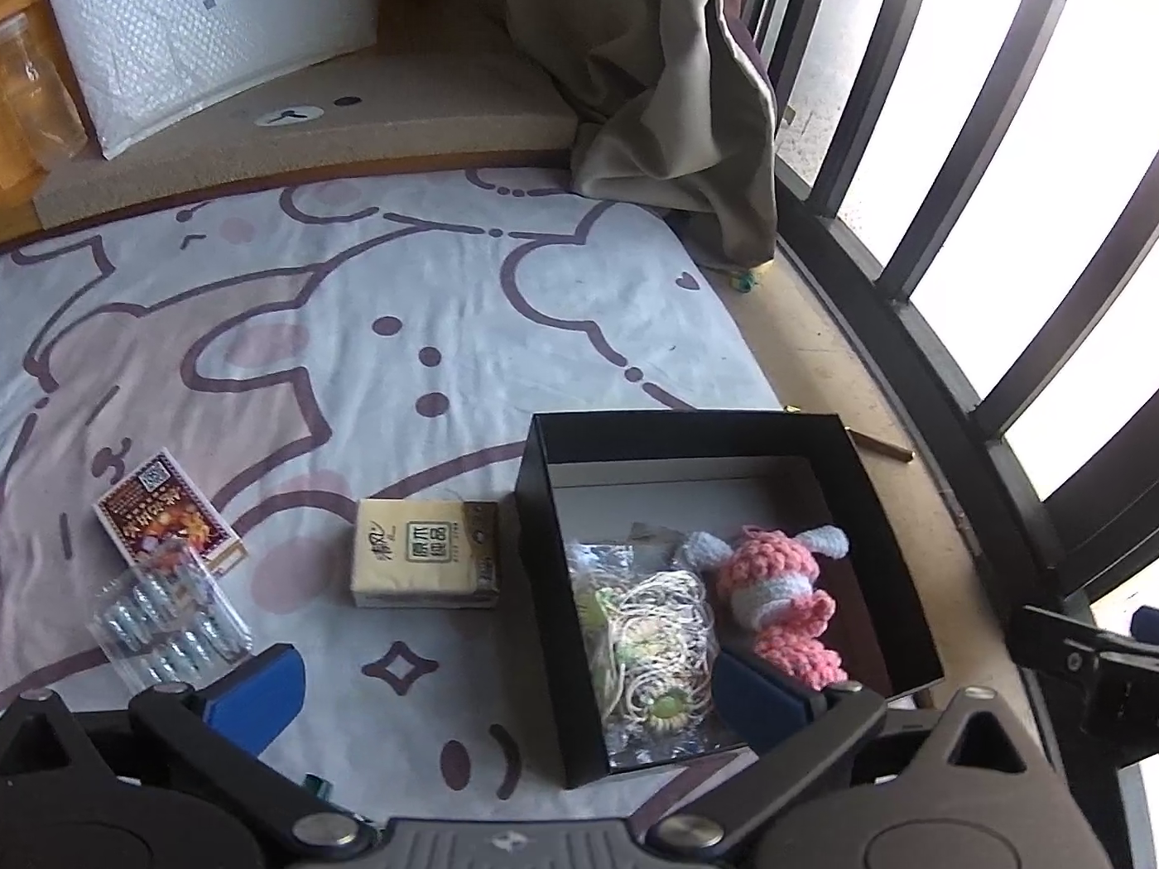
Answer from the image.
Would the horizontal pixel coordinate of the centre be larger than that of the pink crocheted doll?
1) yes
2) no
2) no
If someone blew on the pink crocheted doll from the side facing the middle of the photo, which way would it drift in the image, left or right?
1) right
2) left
1) right
